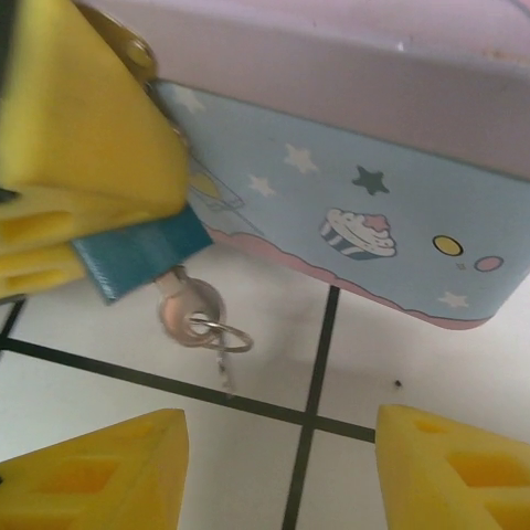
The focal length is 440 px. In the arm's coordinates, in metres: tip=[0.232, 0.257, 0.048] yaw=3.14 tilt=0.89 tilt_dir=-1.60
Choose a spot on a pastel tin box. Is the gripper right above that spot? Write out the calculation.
Pastel tin box: pixel (403, 149)
Going straight down, the gripper lands at: (277, 441)
Gap right in the image ≈ 0.020 m
Gap up in the image ≈ 0.041 m
Image right, in the arm's axes = (cos(yaw), sin(yaw)) = (cos(3.14), sin(3.14)) = (-1.000, 0.002)
Image up, in the arm's axes = (-sin(yaw), cos(yaw)) = (-0.002, -1.000)
Move = gap right × image right + gap up × image up = 0.020 × (-1.000, 0.002) + 0.041 × (-0.002, -1.000) = (-0.020, -0.041) m
Target = tip + move = (0.232, 0.257) + (-0.020, -0.041) = (0.212, 0.216) m
Length of the move = √((-0.020)² + (-0.041)²) = 0.046 m
Lined up (within 0.02 m)? 0.046 ≥ 0.02, so no
